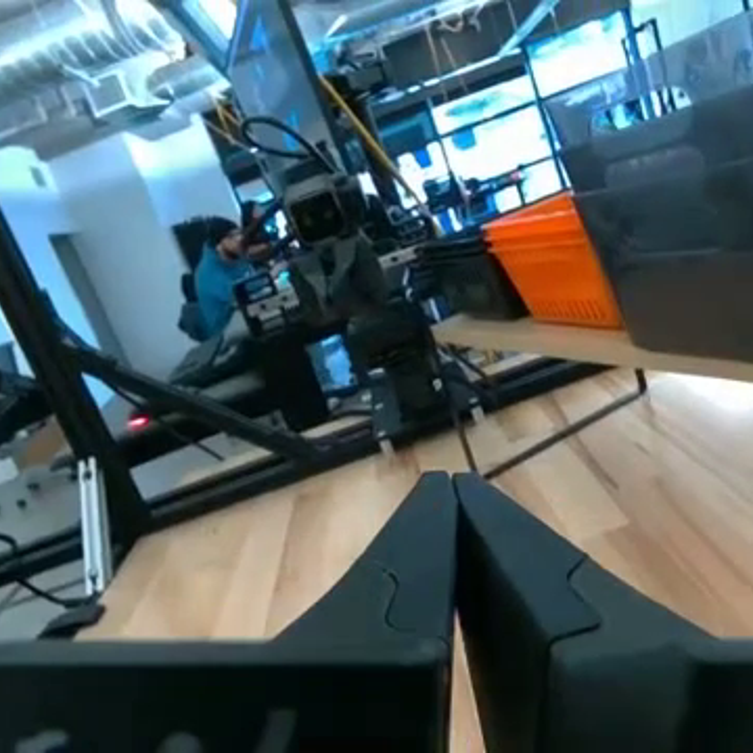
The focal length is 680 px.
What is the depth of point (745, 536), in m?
0.41
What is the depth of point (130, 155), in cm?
454.5
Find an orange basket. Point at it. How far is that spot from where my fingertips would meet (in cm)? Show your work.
Where the fingertips would meet: pixel (464, 499), depth ~ 10.9 cm
Orange basket: pixel (540, 247), depth ~ 39.7 cm
Forward = object depth - fingertip depth = 39.7 - 10.9 = 28.8 cm
Right of the fingertips ~ 7.3 cm
Down from the fingertips ~ -9.8 cm
Total distance = sqrt(forward**2 + right**2 + down**2) = sqrt(28.8**2 + 7.3**2 + (-9.8)**2) = 31.3 cm
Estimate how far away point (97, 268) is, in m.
4.58
